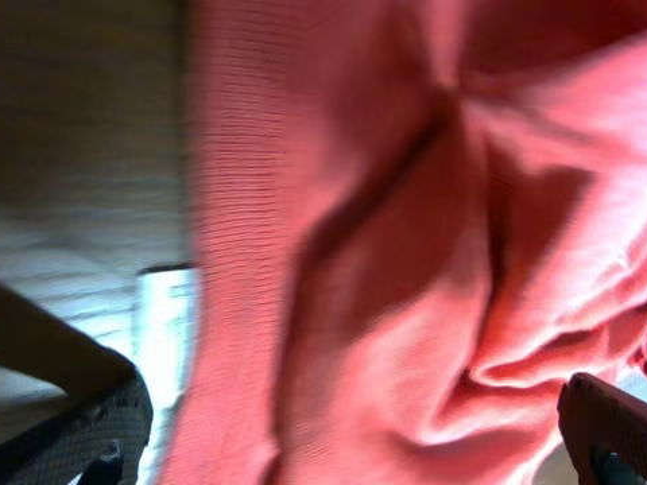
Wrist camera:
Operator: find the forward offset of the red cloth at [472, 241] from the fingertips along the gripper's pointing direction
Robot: The red cloth at [472, 241] is 2.3 centimetres ahead.
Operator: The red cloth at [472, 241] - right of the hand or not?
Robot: yes
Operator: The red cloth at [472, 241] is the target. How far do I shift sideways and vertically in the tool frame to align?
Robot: Shift 2.9 centimetres right and 2.7 centimetres up.
